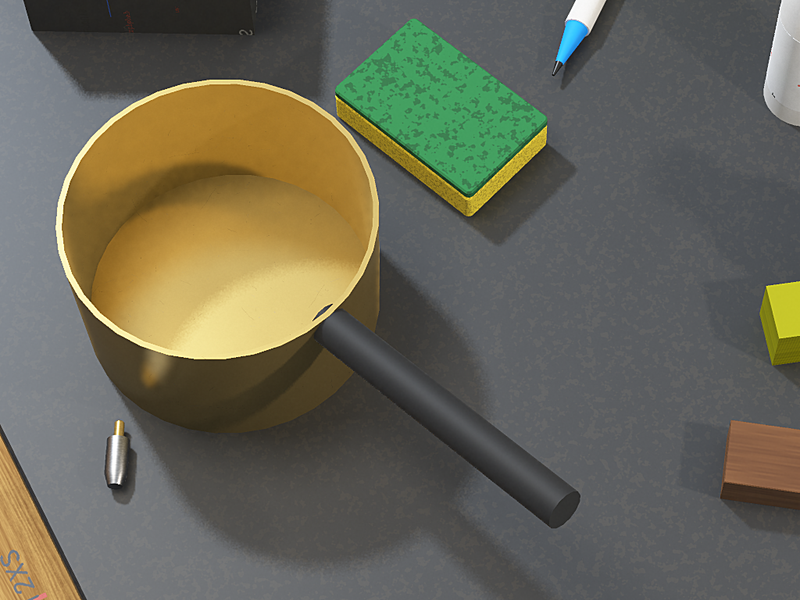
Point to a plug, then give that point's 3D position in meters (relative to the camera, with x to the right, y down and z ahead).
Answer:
(116, 457), at (-0.152, 0.084, 1.267)

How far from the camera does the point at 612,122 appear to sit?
137.3 centimetres

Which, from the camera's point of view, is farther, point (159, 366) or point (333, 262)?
point (333, 262)

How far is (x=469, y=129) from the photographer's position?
52.77 inches

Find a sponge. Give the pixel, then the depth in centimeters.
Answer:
[441,116], 134.5 centimeters

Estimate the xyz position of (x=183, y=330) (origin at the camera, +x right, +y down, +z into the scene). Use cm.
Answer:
(-12.0, 1.7, 131.1)

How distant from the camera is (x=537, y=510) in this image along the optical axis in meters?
1.133

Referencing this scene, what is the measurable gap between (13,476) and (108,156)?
2.410ft

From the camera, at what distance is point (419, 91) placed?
1353mm

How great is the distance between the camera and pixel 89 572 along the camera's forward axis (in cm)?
124.9

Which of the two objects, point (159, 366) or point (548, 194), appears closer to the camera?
point (159, 366)

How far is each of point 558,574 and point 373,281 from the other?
18.3cm

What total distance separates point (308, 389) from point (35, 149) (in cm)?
23.8

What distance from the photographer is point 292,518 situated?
1.261 meters

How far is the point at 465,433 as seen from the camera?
115.8 centimetres

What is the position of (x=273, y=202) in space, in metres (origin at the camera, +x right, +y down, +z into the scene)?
(-0.073, -0.056, 1.349)

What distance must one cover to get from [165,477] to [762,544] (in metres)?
0.321

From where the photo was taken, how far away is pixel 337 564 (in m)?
1.248
